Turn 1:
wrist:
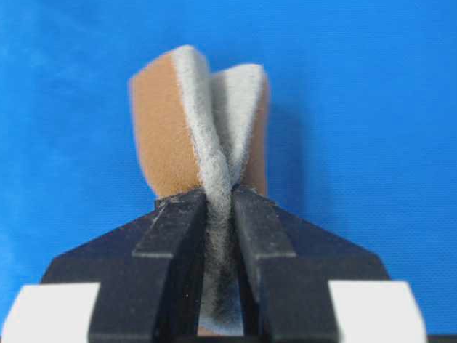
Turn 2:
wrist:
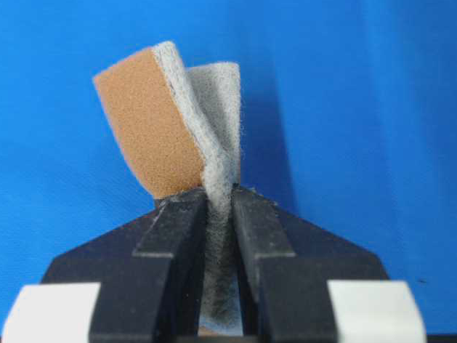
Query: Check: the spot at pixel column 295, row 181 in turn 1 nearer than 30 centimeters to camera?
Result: yes
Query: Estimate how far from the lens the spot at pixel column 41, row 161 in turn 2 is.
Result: 18.6 centimeters
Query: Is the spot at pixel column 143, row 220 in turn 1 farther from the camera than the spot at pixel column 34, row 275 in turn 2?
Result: no
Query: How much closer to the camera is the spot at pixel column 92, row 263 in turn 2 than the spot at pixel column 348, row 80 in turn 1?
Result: 13.5 centimeters
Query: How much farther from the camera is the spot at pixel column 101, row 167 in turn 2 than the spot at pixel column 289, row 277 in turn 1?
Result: 11.3 centimeters
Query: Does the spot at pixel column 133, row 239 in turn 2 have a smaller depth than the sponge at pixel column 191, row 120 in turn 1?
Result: yes
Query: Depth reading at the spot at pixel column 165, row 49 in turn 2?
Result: 15.9 centimeters
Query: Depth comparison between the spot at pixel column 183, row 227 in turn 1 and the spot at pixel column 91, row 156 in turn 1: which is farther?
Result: the spot at pixel column 91, row 156 in turn 1
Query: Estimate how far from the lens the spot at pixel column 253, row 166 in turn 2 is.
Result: 20.0 centimeters
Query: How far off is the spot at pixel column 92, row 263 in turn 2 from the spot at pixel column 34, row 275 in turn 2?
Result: 10.4 centimeters
